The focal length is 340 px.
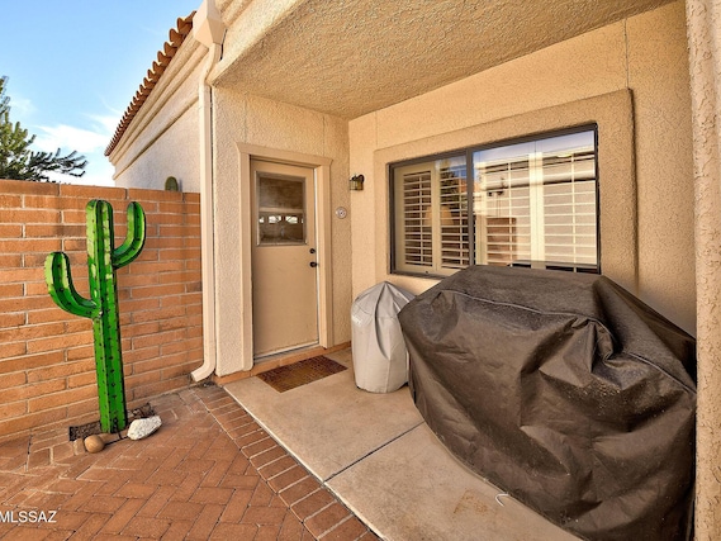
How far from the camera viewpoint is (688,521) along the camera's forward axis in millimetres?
1685

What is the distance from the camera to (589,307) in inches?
83.1

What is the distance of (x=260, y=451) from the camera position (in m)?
2.76

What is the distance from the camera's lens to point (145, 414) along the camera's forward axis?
326cm

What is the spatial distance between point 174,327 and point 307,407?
70.4 inches

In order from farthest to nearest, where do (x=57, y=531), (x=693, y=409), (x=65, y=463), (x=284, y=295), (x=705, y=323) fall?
(x=284, y=295), (x=65, y=463), (x=57, y=531), (x=693, y=409), (x=705, y=323)

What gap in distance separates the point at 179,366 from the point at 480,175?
4.15m

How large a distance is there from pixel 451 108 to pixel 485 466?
3.74 meters

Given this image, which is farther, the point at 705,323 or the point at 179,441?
the point at 179,441

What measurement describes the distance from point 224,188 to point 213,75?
1207 mm

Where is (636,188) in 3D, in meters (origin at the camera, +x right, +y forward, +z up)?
(2.39, 2.98, 0.71)

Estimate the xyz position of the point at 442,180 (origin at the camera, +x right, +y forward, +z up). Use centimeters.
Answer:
(107, 443, 118)

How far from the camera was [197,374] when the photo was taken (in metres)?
3.89

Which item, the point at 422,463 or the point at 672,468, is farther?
the point at 422,463

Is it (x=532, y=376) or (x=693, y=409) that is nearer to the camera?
(x=693, y=409)

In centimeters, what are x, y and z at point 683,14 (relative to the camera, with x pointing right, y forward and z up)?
(255, 273, 203)

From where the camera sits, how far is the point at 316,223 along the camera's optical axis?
4.96 metres

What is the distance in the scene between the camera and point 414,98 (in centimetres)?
443

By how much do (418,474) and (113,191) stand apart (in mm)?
3850

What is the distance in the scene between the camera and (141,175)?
688 cm

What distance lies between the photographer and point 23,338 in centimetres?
293

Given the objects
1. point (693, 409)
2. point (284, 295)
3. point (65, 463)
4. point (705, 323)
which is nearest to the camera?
point (705, 323)

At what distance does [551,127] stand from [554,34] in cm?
80
